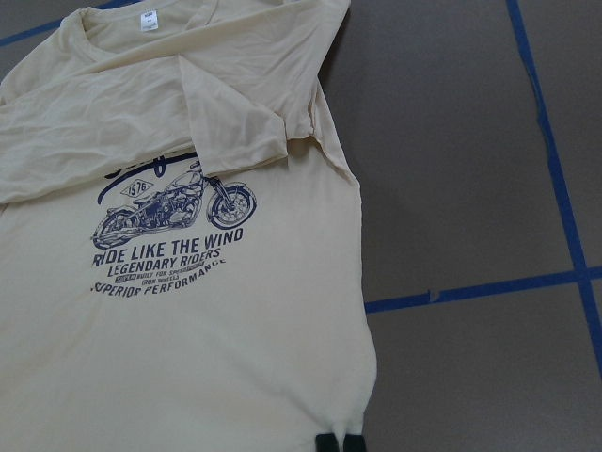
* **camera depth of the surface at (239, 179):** 45 centimeters
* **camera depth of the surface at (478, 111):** 41 centimeters
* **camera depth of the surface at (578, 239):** 37 centimeters
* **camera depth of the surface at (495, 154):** 40 centimeters
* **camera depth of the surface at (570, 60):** 39 centimeters
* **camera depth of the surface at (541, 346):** 37 centimeters
